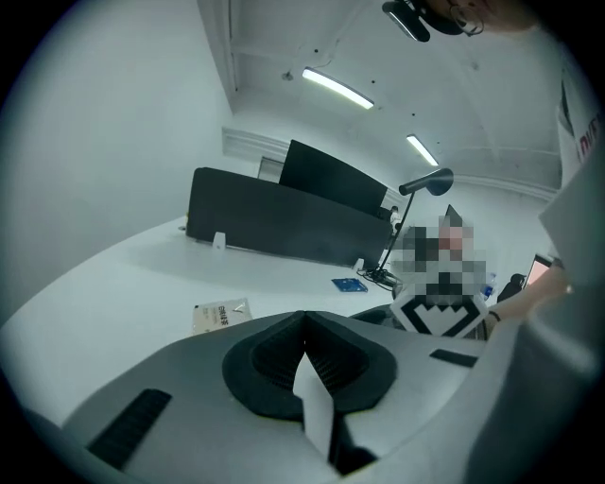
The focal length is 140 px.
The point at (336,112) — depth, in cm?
approx. 262.3 centimeters
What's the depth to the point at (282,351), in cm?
approx. 7.5 centimeters
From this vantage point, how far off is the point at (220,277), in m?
approx. 0.310 meters
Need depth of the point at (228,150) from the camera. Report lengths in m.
approx. 2.720 meters
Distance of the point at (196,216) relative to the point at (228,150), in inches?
approx. 131.6 inches
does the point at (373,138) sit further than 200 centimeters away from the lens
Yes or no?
yes
